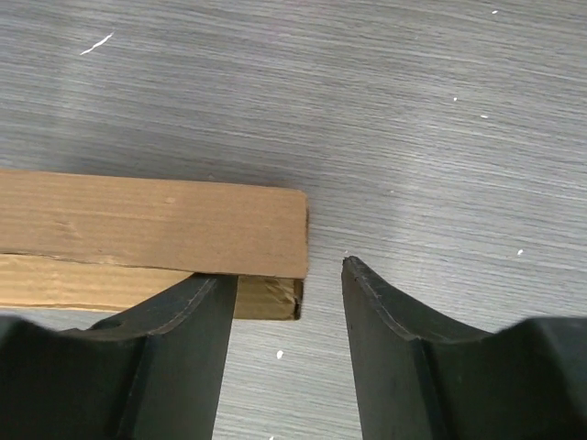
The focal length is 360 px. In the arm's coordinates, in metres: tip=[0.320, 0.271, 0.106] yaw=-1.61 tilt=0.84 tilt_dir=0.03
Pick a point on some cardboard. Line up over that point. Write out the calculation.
Cardboard: at (90, 242)
Spot straight below the gripper: (288, 262)
Offset right in the picture ≈ -0.069 m
Offset up in the picture ≈ 0.010 m
Picture right, in the arm's axes = (cos(yaw), sin(yaw)) = (cos(-1.61), sin(-1.61)) = (-0.039, -0.999)
Picture up, in the arm's axes = (-sin(yaw), cos(yaw)) = (0.999, -0.039)
Move = offset right × picture right + offset up × picture up = -0.069 × (-0.039, -0.999) + 0.010 × (0.999, -0.039) = (0.013, 0.069) m
Target = tip + move = (0.320, 0.271) + (0.013, 0.069) = (0.333, 0.340) m
Length of the move = √(0.013² + 0.069²) = 0.070 m
Lined up before the move (within 0.02 m)? 0.070 ≥ 0.02, so no
